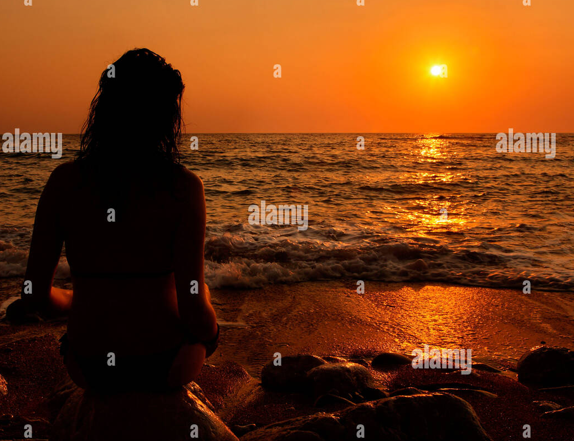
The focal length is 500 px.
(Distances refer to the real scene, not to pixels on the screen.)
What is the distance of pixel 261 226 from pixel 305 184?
806 centimetres

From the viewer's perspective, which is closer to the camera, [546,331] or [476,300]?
[546,331]

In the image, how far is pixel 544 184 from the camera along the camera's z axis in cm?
1949

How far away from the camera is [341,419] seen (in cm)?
259

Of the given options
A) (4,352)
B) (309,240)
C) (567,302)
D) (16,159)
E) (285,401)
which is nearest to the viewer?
(285,401)

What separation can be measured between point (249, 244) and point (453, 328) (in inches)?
189

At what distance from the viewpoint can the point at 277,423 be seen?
2797 mm

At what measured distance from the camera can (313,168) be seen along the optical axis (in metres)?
24.1

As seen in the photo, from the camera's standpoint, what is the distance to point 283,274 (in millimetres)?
7686

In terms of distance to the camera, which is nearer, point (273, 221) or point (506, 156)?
point (273, 221)

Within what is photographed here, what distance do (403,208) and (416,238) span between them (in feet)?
14.9

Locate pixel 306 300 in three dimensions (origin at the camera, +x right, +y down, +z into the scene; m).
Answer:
(0.25, 1.06, 6.61)

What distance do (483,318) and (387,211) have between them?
8277 mm

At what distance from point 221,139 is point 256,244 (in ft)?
170

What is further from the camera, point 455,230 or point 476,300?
point 455,230

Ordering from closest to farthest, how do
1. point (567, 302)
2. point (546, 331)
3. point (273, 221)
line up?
point (546, 331)
point (567, 302)
point (273, 221)

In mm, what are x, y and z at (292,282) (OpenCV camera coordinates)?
(79, 938, 7536)

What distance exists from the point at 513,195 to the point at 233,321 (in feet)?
46.1

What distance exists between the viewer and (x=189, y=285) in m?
1.85

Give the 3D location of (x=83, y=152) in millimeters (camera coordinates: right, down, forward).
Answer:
(-784, -263, 1920)

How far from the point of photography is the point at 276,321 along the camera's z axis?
5755 millimetres

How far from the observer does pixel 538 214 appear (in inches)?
526

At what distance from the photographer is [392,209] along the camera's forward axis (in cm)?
1446
